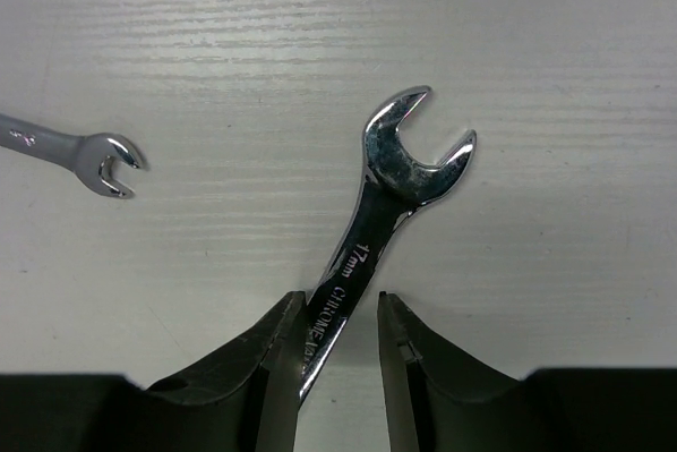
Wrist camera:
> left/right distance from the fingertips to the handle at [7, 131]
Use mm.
Left 110 millimetres
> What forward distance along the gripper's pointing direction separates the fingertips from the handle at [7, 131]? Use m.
0.039 metres
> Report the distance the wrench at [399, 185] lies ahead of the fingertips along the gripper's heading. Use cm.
2.3 centimetres
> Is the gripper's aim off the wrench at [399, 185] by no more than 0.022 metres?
No
